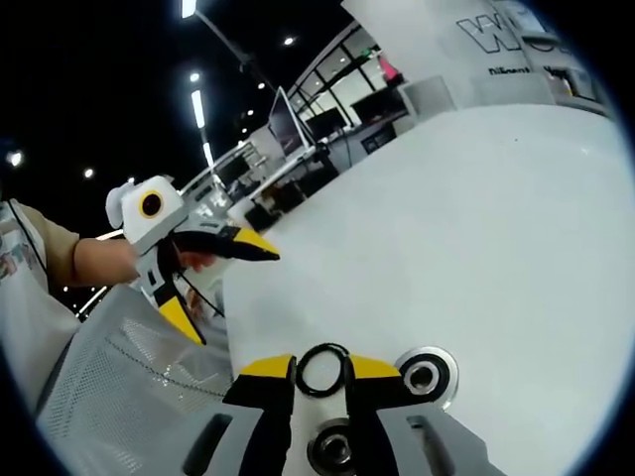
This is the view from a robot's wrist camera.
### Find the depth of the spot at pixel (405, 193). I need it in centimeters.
Approximately 30.3 centimeters.

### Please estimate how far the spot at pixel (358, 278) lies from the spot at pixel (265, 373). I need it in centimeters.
Straight line: 15.2 centimeters.

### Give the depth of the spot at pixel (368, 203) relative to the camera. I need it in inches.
Estimated at 13.6 inches.

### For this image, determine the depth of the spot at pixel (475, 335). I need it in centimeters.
About 10.2 centimeters from the camera.

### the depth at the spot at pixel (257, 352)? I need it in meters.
Approximately 0.205 meters.

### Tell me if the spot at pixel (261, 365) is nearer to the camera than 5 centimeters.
no

